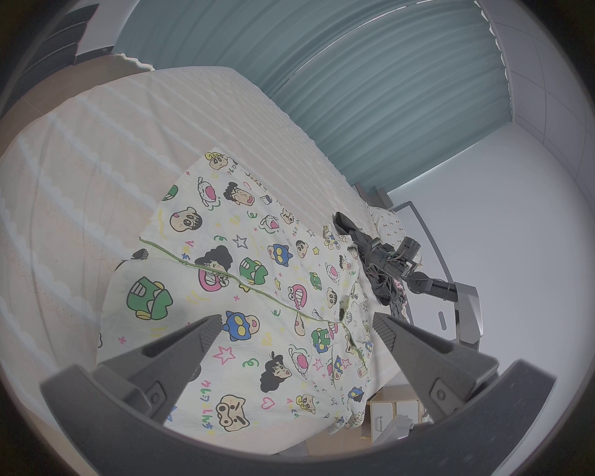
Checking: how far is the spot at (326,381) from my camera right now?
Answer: 0.238 m
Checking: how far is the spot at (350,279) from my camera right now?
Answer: 0.484 m
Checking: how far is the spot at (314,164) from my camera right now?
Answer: 0.812 m
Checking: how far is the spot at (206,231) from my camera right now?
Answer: 0.221 m
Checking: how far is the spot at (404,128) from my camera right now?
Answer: 1.156 m
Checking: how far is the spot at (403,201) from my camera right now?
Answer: 1.648 m
